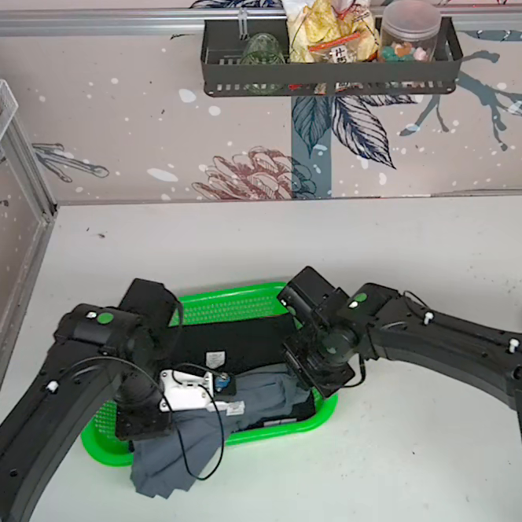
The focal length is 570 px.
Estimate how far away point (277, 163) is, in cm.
122.5
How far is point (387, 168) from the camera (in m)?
1.244
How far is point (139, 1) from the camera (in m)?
0.930
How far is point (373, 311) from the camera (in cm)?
65.2
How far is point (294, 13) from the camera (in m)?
0.851
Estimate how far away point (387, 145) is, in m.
1.217
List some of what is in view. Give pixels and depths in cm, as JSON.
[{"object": "green object in shelf", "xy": [261, 53], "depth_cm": 95.5}, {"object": "clear lidded candy jar", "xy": [409, 26], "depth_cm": 83.3}]
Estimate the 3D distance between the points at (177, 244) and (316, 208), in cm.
31.3
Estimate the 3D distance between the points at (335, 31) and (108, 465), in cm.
70.7
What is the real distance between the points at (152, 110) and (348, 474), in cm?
75.3
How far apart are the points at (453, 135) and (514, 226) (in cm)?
23.1
